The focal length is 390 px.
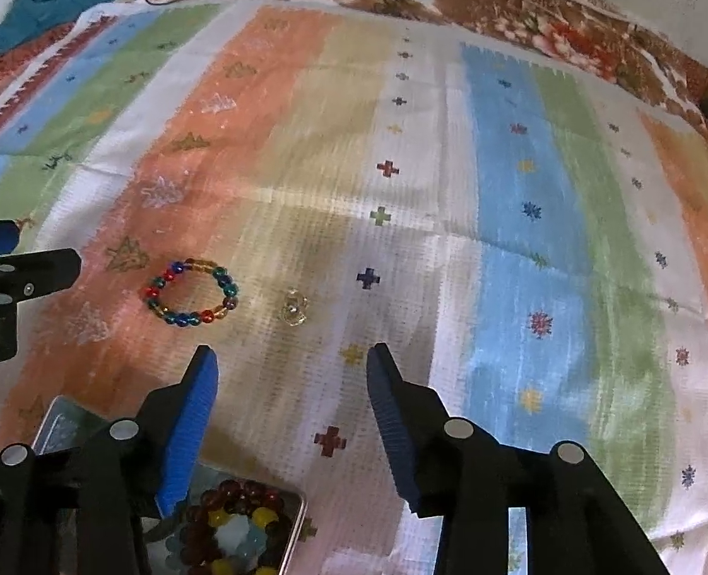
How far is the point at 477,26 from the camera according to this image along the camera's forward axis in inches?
21.12

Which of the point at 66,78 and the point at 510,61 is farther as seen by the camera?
the point at 510,61

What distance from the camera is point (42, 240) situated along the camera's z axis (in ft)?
0.85

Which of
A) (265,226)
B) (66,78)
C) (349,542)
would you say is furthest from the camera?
(66,78)

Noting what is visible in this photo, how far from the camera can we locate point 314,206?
12.00 inches

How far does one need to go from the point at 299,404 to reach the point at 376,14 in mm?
592

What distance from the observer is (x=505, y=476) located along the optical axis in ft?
0.24

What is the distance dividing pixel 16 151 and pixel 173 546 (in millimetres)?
454

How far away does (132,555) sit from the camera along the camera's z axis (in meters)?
0.04

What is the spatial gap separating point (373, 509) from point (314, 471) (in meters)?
0.04

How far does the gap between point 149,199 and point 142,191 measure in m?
0.01

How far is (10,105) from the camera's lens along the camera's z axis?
360 mm

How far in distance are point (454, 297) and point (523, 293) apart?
0.06 m

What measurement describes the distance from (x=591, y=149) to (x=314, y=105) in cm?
34.7

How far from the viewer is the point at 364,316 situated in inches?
10.44

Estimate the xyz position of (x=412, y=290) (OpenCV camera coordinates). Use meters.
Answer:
(0.042, 0.002, 0.277)

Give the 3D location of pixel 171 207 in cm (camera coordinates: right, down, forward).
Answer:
(-15.3, -6.7, 29.6)

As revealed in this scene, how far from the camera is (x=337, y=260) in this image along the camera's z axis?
0.931 feet

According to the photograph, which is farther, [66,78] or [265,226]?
[66,78]

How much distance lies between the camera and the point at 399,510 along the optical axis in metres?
0.20

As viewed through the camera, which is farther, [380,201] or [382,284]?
[380,201]

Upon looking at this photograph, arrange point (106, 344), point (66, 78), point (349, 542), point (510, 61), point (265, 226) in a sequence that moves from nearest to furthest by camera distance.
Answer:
point (349, 542) → point (106, 344) → point (265, 226) → point (66, 78) → point (510, 61)

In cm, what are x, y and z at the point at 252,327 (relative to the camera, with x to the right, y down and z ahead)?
(-6.8, 2.7, 25.5)
